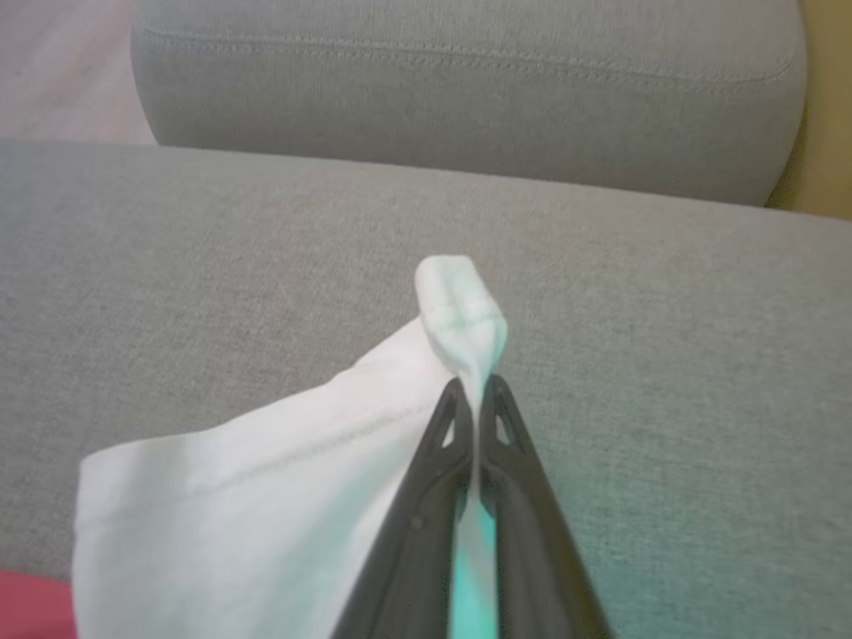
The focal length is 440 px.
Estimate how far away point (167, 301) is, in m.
0.17
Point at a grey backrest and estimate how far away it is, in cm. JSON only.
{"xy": [469, 89], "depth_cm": 32.0}
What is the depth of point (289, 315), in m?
0.17
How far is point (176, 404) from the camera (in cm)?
14.9
